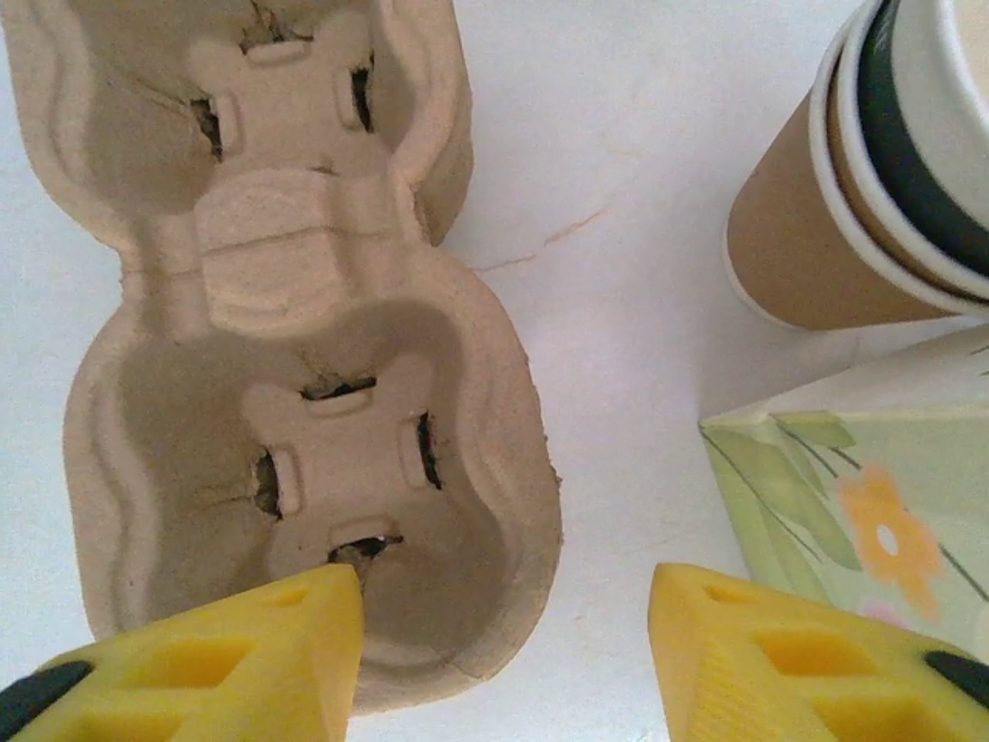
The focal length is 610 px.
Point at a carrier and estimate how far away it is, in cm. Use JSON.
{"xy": [309, 263], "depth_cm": 13.6}
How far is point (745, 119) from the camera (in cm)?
23.4
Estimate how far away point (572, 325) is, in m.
0.224
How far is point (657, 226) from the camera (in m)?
0.228
